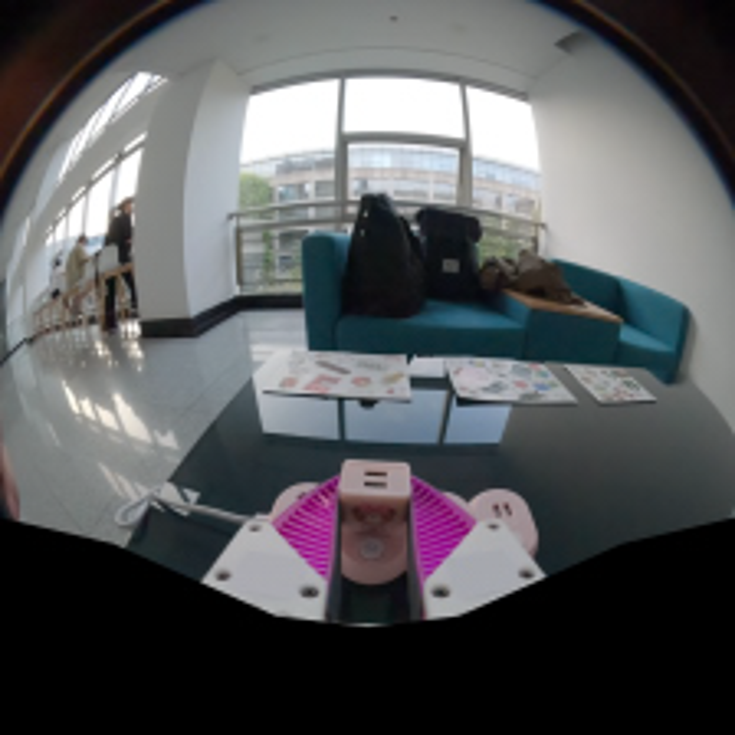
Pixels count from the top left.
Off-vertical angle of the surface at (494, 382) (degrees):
90°
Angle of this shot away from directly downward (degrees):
65°
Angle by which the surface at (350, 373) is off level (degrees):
0°
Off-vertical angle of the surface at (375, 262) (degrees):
5°
